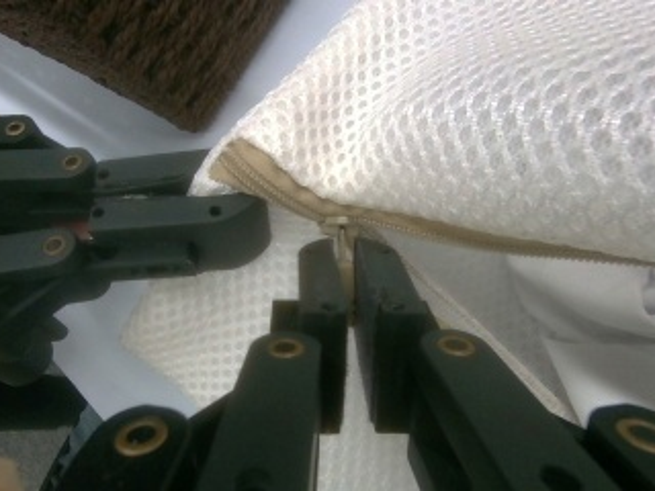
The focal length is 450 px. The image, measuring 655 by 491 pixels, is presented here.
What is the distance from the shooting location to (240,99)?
8.71 inches

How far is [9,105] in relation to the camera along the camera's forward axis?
0.935 ft

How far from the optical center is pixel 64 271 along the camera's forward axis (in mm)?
96

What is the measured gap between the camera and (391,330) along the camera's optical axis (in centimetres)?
7.2

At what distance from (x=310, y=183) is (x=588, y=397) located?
116mm

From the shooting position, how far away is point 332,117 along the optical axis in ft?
0.283

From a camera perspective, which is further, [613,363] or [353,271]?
[613,363]

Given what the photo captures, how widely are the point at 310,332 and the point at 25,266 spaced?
0.067 metres

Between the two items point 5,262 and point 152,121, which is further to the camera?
point 152,121

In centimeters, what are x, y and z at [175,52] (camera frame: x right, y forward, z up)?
(-6.6, 18.9, 8.4)

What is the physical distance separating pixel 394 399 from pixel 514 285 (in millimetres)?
96

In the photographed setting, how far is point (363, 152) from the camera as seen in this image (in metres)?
0.085

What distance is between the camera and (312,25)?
8.50 inches

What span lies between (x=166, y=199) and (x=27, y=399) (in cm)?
39.2

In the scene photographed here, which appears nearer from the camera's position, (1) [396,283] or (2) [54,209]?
(1) [396,283]

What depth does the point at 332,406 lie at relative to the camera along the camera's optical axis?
7.5 centimetres

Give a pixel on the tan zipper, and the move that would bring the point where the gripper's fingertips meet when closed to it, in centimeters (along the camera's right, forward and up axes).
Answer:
(441, 226), offset (2.0, -2.5, 1.0)

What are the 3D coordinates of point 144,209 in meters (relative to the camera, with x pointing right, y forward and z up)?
(-0.043, 0.103, 0.008)
